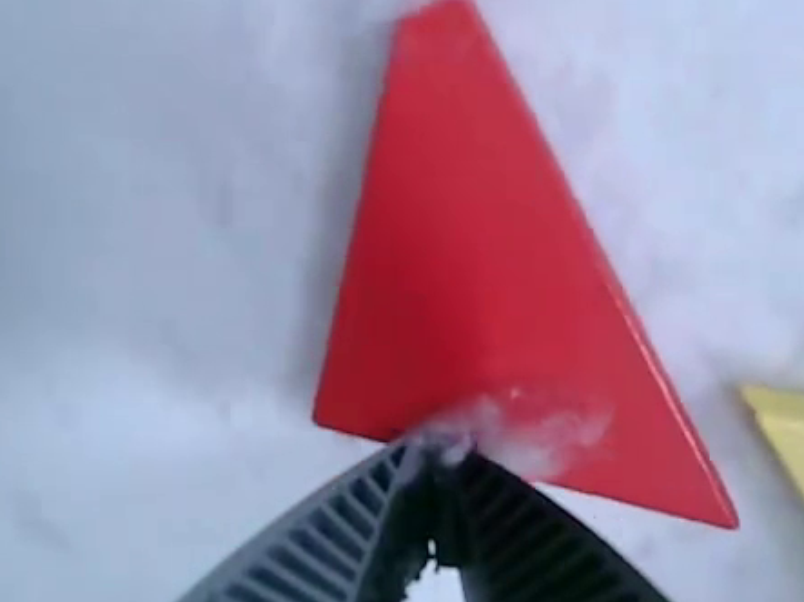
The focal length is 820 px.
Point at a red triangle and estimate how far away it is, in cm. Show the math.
Location: (483, 292)
Opposite edges: (316, 400), (602, 254)
Apparent size = √((602 - 316)² + (400 - 254)²) = 321 px
True size ≈ 4.8 cm
Distance from the camera = focal length · true size / apparent size = 820 · 4.8 / 321 = 12.3 cm
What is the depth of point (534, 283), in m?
0.114
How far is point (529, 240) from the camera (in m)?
0.112
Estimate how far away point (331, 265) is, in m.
0.119
